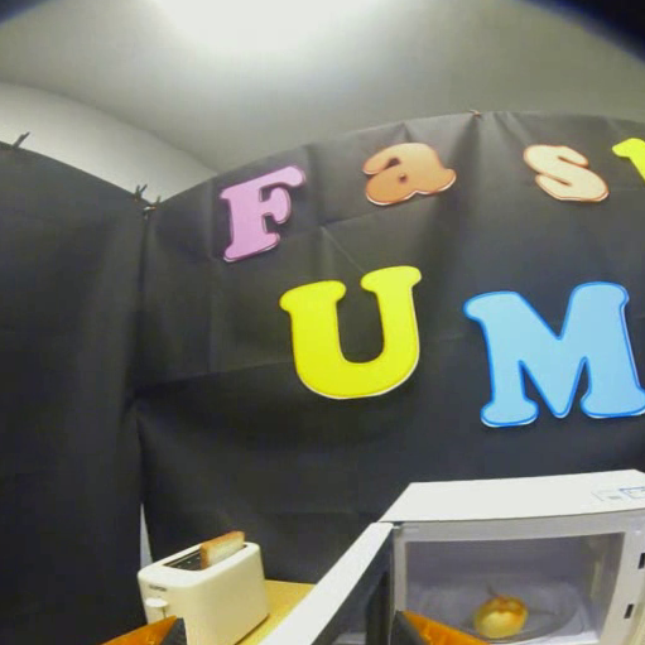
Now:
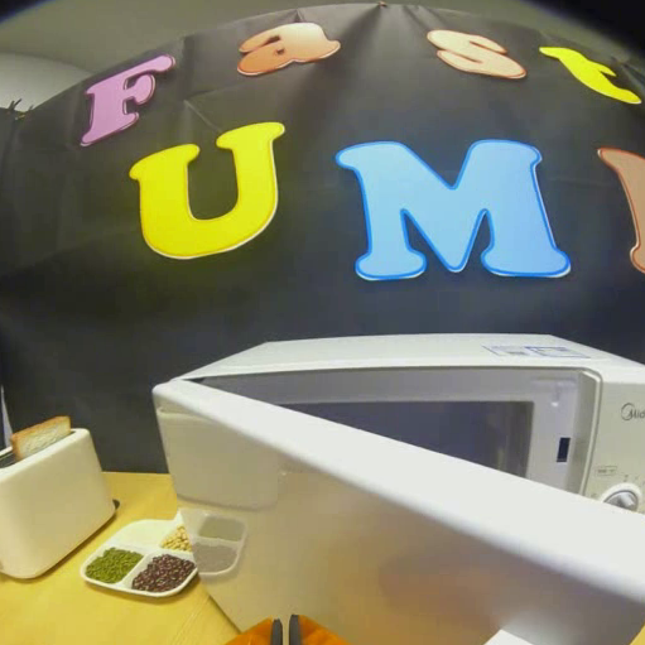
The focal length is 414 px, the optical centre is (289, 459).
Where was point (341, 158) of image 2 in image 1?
[468, 309]
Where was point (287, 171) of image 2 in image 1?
[422, 316]
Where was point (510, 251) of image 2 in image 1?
[603, 395]
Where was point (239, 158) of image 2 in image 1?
[382, 303]
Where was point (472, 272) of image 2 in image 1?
[574, 416]
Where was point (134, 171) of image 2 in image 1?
[284, 301]
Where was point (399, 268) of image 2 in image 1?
[516, 415]
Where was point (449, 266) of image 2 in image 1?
[556, 413]
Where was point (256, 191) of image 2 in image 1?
[400, 339]
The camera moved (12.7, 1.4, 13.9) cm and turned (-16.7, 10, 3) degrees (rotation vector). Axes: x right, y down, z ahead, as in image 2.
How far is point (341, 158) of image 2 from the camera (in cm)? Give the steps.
Same point in image 1: (468, 309)
Lens distortion: too large to triangulate
Depth ≈ 50.3 cm
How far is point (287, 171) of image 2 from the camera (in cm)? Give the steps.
Same point in image 1: (422, 316)
Lens distortion: too large to triangulate
Depth ≈ 53.9 cm
